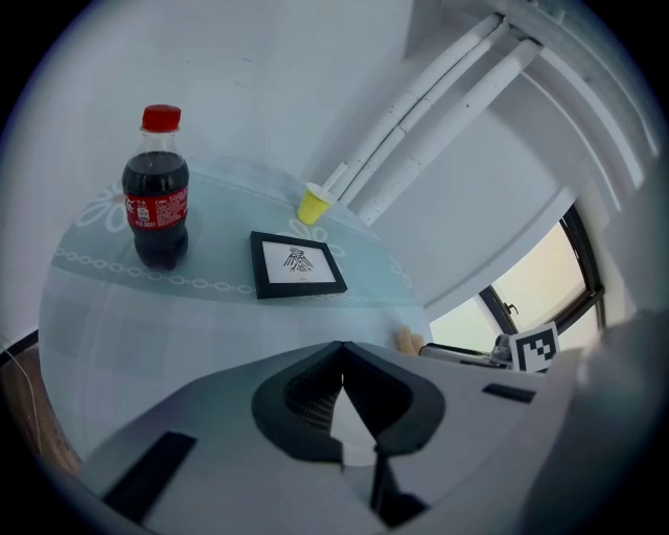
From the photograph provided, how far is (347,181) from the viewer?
2.018 ft

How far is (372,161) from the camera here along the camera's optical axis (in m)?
0.54

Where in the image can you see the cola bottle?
(158, 192)

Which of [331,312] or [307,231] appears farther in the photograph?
[307,231]

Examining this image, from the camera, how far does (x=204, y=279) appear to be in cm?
15.6

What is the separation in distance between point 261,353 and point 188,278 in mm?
121

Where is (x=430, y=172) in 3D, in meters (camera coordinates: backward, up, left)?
(-0.594, 0.433, -0.431)

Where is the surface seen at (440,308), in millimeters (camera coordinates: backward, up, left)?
(-774, -230, -586)

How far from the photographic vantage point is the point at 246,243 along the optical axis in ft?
0.74

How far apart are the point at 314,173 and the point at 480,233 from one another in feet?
3.00

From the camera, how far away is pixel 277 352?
161 mm

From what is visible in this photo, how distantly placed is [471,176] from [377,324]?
766mm

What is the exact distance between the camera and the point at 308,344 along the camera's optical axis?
0.19 m

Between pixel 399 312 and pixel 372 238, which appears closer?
pixel 399 312

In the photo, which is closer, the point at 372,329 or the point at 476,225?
the point at 372,329

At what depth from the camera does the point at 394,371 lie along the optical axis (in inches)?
2.45

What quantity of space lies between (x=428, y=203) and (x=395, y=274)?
1.427ft

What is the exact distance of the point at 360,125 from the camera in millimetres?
620
